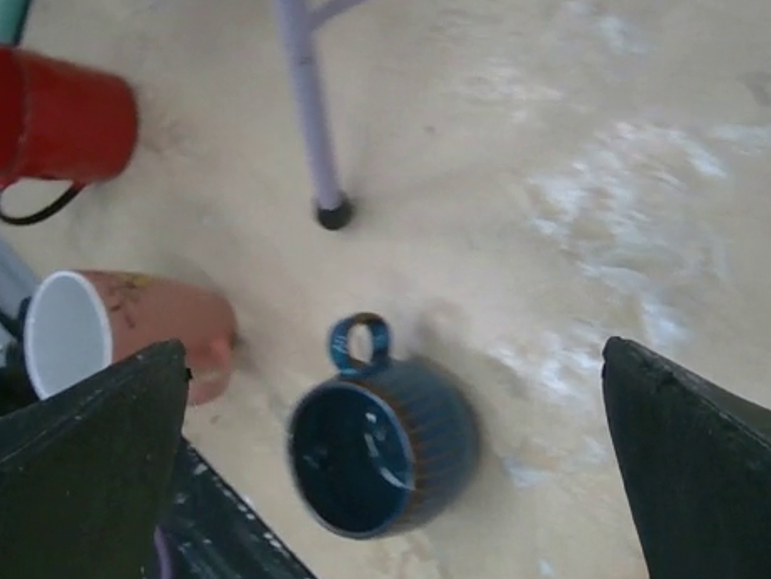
Working up from the photo's lower edge, would the orange cup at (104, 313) be met sooner than the mug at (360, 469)?
A. no
B. yes
Answer: A
Suppose the orange cup stays put and the gripper edges right from the camera's view. Does the gap between them shrink?
A. no
B. yes
Answer: A
If the column index for the orange cup were accidentally copied from the mug, would it be too small or too large, with columns numbered left to right?
A. too small
B. too large
Answer: B
If your eyes travel down the frame, which of the mug or the orange cup is the final one they meet?
A. the mug
B. the orange cup
Answer: A
